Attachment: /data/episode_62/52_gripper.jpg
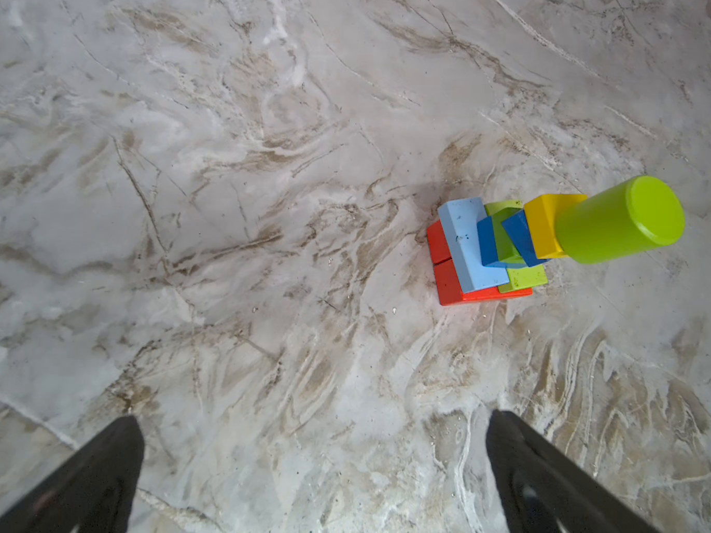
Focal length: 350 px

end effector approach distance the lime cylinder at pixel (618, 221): 8 centimetres
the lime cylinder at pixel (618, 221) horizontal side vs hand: right
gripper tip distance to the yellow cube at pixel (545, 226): 16 centimetres
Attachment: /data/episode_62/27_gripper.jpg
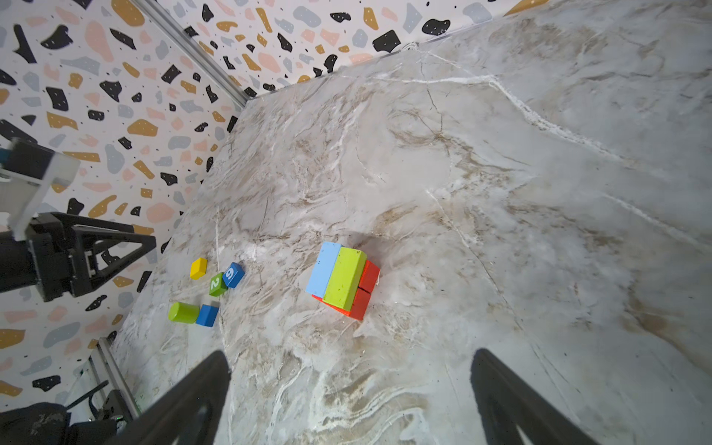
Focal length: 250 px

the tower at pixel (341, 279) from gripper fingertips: 17 centimetres
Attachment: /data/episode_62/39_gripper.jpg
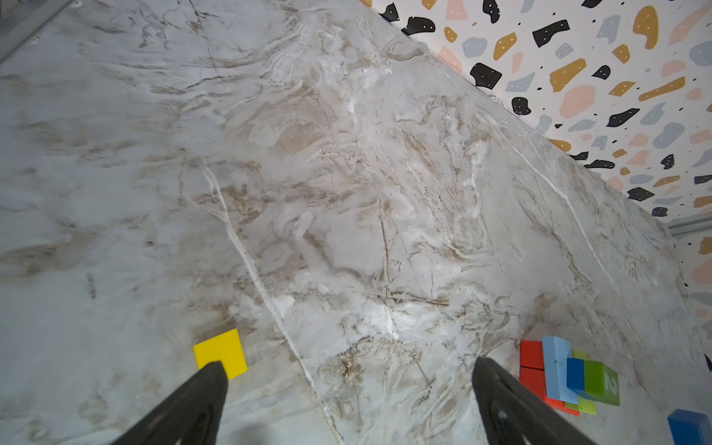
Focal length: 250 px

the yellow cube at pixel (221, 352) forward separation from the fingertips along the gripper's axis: 7 centimetres
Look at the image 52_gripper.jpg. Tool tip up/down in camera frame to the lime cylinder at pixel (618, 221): up
